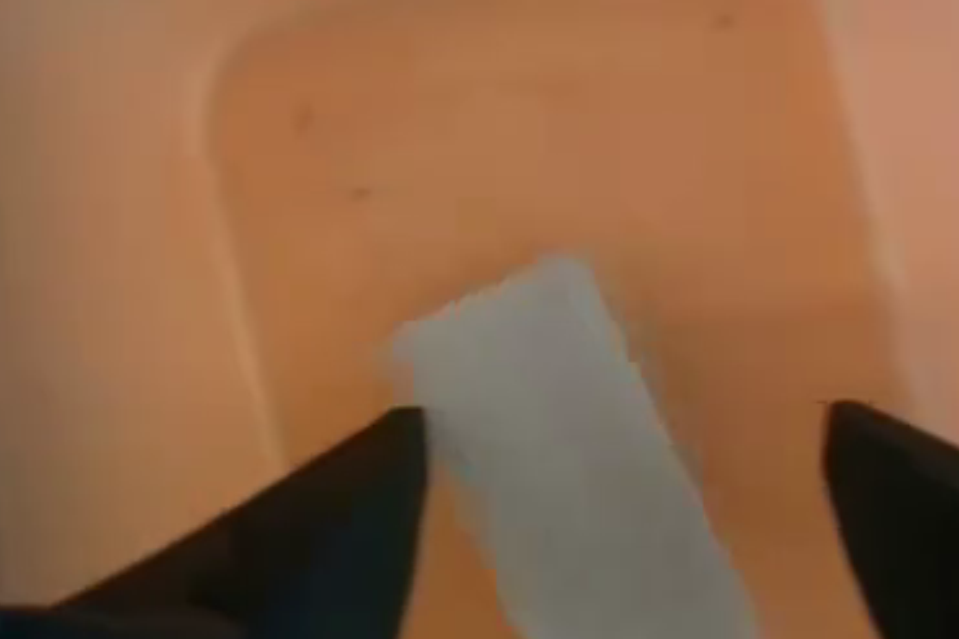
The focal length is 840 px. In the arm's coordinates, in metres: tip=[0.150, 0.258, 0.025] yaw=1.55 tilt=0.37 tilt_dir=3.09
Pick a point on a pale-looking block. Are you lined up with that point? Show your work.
Pale-looking block: pixel (577, 482)
Where the gripper would land: (612, 428)
Gap right in the picture ≈ -0.006 m
Gap up in the picture ≈ -0.007 m
Picture right, in the arm's axes = (cos(yaw), sin(yaw)) = (cos(1.55), sin(1.55)) = (0.021, 1.000)
Picture up, in the arm's axes = (-sin(yaw), cos(yaw)) = (-1.000, 0.021)
Move = gap right × picture right + gap up × picture up = -0.006 × (0.021, 1.000) + (-0.007) × (-1.000, 0.021) = (0.007, -0.006) m
New position = tip + move = (0.150, 0.258) + (0.007, -0.006) = (0.157, 0.252) m
Distance to move = √(0.007² + (-0.006)²) = 0.009 m
Lined up (within 0.02 m)? 0.009 < 0.02, so yes
